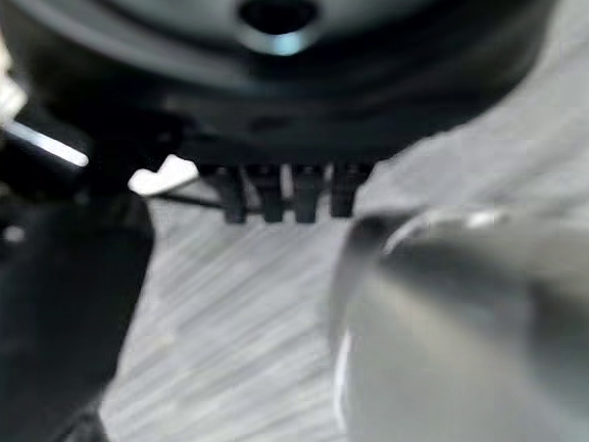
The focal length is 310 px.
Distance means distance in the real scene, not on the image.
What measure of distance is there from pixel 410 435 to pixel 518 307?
0.06m

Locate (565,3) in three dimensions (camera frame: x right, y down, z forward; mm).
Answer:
(412, -331, 468)

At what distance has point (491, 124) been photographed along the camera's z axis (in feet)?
1.74

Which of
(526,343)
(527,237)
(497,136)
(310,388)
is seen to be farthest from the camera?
(310,388)

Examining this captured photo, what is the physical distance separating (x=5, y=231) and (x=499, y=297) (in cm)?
14.5

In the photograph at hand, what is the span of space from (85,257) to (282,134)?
47mm

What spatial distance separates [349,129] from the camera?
0.208ft

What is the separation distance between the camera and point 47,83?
52 mm

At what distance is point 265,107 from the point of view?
0.06 metres

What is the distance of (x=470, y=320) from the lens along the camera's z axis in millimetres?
116

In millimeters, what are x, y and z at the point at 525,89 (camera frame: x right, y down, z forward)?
(374, -213, 503)

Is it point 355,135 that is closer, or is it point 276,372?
point 355,135

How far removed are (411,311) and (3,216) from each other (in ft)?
0.44

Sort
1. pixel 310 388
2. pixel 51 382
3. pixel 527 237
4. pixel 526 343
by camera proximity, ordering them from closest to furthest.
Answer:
pixel 51 382
pixel 526 343
pixel 527 237
pixel 310 388

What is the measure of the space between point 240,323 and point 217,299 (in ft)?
0.31

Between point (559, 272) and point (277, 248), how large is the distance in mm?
654

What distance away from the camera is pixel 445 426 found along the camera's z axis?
0.337ft

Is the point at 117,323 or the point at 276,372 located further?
the point at 276,372

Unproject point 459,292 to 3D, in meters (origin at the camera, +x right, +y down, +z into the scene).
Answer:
(0.069, 0.030, 0.126)

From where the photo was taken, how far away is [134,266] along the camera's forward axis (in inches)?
2.87

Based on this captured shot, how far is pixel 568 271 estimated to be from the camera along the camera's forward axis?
4.63 inches

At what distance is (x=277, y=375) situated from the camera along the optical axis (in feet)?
2.49

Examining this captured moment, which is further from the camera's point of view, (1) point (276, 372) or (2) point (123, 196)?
(1) point (276, 372)
